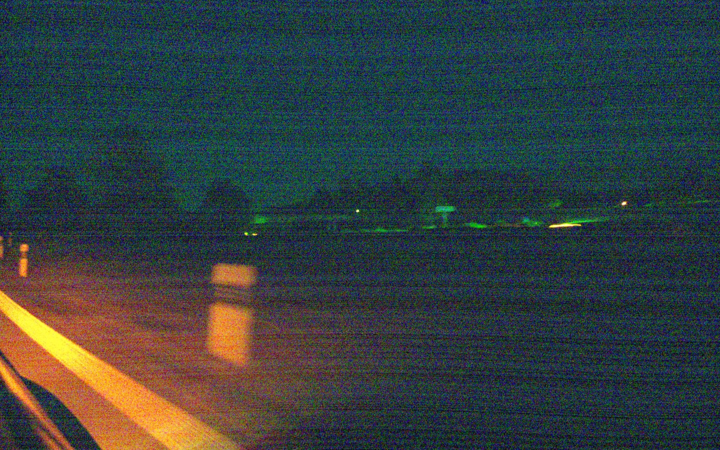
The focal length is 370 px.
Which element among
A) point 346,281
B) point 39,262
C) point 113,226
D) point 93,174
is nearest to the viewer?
point 346,281

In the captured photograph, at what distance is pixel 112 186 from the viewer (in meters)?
35.3

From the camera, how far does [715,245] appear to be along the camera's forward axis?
17.1 metres

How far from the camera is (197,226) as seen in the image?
60.1m

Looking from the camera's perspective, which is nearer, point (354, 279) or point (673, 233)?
point (354, 279)

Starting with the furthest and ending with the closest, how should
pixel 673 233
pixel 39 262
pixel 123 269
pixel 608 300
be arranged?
pixel 673 233 → pixel 39 262 → pixel 123 269 → pixel 608 300

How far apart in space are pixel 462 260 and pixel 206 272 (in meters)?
10.8

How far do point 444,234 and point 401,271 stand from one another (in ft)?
100

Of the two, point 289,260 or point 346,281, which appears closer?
point 346,281

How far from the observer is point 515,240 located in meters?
30.6

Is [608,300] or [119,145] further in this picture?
[119,145]

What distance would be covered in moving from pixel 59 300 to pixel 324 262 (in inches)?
435

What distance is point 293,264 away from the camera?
17.5m

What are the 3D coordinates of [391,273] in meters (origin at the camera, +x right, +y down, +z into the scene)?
(1.24, 1.61, 12.56)

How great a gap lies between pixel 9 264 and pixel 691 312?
75.8ft

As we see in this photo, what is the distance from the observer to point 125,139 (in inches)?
1481

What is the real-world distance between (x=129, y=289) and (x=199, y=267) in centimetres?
671

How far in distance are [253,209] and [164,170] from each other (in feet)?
133

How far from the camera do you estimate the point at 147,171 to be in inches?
1419

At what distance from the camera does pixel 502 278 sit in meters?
10.3

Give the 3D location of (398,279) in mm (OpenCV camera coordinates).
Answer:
(1277, 1546, 10739)

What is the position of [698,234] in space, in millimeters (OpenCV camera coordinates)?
(19375, 604, 21065)

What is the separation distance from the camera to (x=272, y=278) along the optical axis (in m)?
11.7
